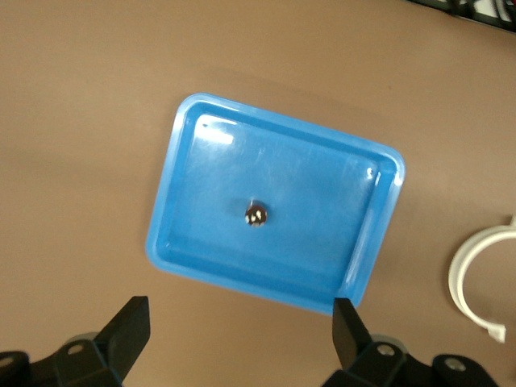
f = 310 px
What forward distance along the gripper's pointing direction separates the fingertips from the shallow blue plastic tray at [368, 242]?
A) 306 mm B) 516 mm
A
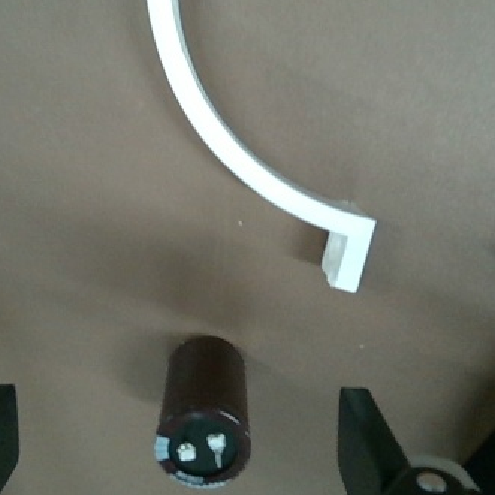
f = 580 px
What forward distance along the gripper's pointing direction separates the fingertips from the capacitor at [207, 416]? Report lengths in mm.
12 mm
